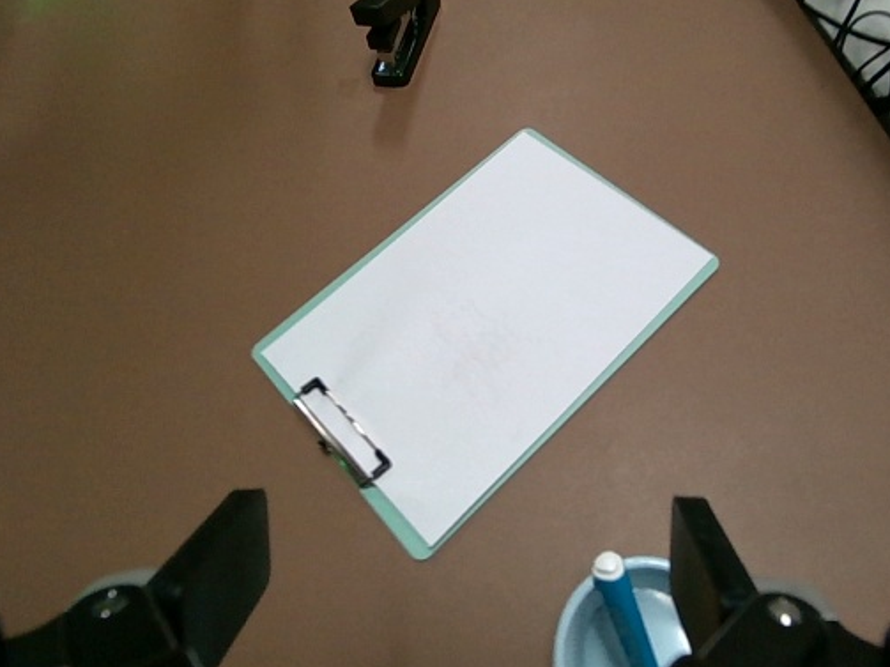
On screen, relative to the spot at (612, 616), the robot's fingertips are higher.
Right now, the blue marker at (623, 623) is 8.2 in from the gripper tips.
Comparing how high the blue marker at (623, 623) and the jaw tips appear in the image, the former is lower.
